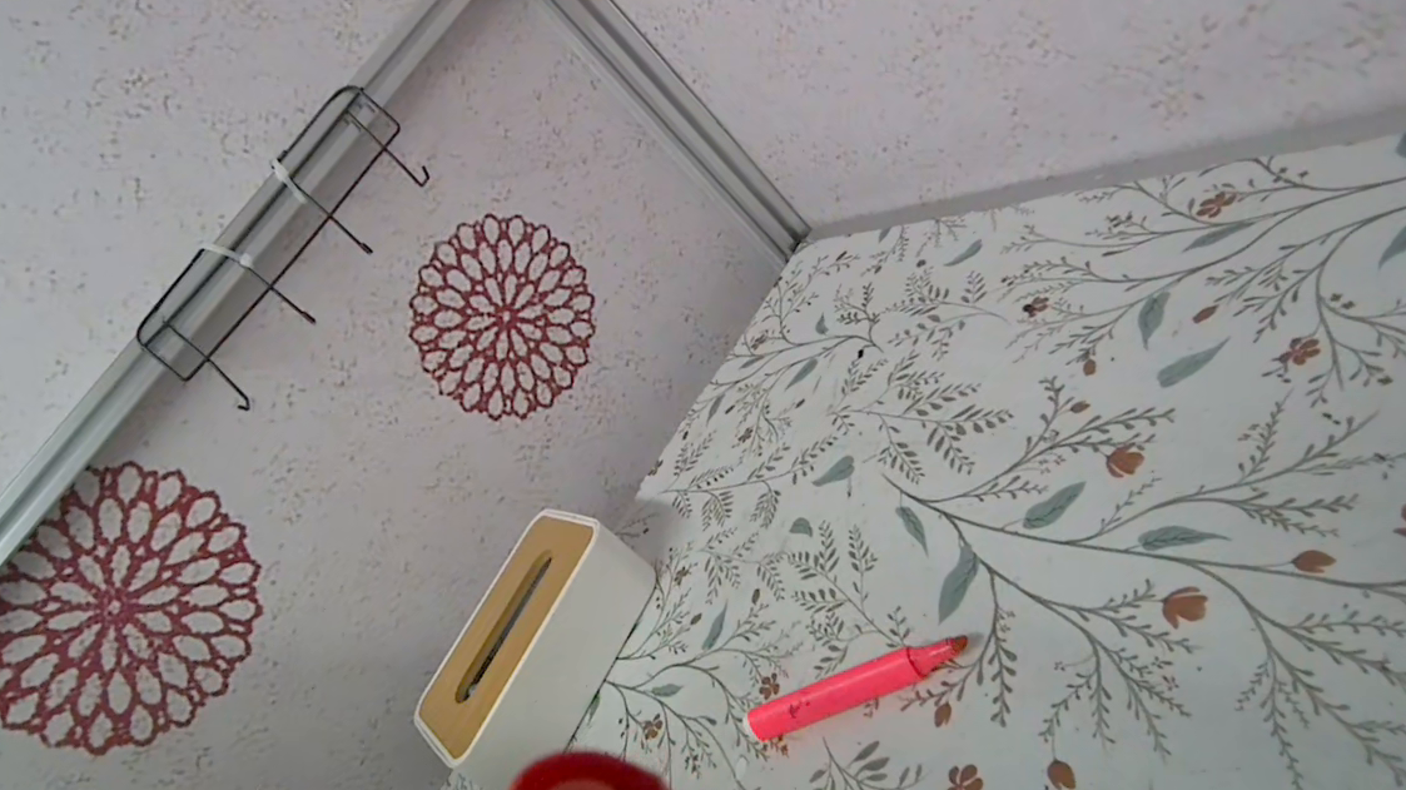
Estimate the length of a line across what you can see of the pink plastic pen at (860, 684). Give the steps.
True size ≈ 11.6 cm
Edges: (748, 728), (968, 643)
Size in pixels = √((968 - 748)² + (728 - 643)²) = 236 px
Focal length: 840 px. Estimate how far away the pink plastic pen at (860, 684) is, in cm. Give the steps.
Depth = focal length × true size / size in pixels = 840 × 11.6 / 236 = 41.3 cm
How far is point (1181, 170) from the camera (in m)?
0.455
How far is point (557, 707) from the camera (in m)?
0.559
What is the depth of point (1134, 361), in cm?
39.7
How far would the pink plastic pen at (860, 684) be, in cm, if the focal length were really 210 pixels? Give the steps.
Depth = focal length × true size / size in pixels = 210 × 11.6 / 236 = 10.3 cm
